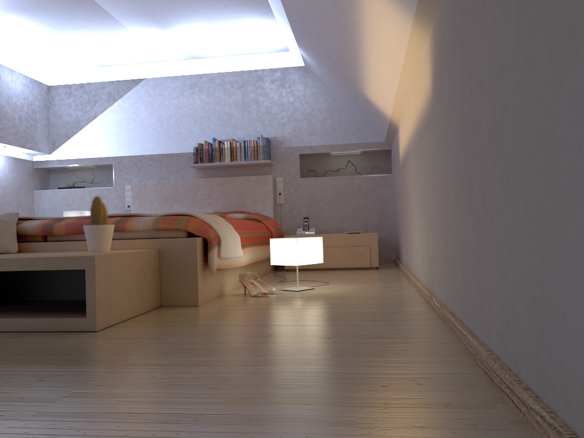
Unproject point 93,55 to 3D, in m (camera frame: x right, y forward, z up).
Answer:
(-2.20, 5.60, 1.81)

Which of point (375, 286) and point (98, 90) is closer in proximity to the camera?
point (375, 286)

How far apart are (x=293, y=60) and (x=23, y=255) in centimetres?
402

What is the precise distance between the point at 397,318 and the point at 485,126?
1.04 meters

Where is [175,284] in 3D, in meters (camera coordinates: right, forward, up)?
(-0.61, 2.65, -0.35)

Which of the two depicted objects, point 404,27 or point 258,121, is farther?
point 258,121

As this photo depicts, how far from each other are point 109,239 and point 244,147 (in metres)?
3.20

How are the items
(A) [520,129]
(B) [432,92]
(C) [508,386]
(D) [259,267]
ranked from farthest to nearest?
(D) [259,267] > (B) [432,92] > (C) [508,386] > (A) [520,129]

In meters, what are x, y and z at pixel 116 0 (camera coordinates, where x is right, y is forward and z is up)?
(-1.49, 4.31, 1.86)

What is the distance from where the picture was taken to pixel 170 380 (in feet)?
4.35

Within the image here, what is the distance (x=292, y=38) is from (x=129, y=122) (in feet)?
7.39

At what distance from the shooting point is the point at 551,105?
85 centimetres

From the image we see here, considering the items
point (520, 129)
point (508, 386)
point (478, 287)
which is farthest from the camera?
point (478, 287)

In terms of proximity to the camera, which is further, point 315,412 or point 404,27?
point 404,27

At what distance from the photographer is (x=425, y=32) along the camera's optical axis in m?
2.28

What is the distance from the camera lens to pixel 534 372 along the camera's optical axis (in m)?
0.98

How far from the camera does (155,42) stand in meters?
5.28

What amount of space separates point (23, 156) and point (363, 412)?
19.6ft

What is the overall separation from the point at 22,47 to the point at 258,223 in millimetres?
3239

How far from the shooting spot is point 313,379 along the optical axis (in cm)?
129

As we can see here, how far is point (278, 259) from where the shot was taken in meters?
3.17

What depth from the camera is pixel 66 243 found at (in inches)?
108

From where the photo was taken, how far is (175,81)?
585cm
